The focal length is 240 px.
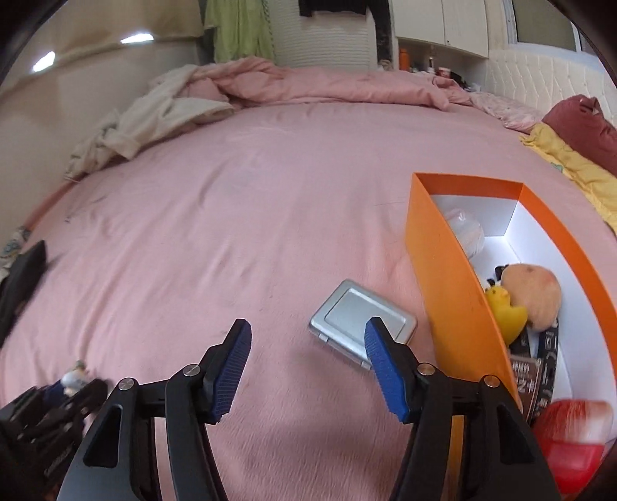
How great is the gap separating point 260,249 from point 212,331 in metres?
0.086

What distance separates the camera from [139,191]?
360 mm

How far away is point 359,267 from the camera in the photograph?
0.183m

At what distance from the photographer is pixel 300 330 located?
0.151 m

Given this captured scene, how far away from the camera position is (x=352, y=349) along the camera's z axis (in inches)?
4.80

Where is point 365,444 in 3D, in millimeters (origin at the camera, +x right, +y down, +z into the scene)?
(31, 96, 96)

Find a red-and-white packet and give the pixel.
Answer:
(574, 427)

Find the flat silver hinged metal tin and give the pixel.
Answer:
[360,321]

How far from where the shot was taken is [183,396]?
0.189ft

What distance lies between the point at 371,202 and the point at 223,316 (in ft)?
0.604

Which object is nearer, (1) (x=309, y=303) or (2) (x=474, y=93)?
(1) (x=309, y=303)

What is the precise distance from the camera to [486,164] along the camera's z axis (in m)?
0.307

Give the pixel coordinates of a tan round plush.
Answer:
(534,293)

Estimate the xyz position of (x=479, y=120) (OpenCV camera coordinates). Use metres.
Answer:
(0.631, -0.518, 0.578)

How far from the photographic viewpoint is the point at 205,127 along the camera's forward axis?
67.4 cm

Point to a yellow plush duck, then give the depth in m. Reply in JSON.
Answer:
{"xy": [505, 309], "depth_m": 0.096}

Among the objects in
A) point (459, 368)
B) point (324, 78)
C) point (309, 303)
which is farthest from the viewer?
point (324, 78)

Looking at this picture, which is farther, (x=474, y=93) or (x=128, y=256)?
(x=474, y=93)

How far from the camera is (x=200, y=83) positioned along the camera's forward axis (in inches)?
27.33

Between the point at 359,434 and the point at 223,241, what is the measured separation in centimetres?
19.9

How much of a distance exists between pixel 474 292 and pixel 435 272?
46 millimetres
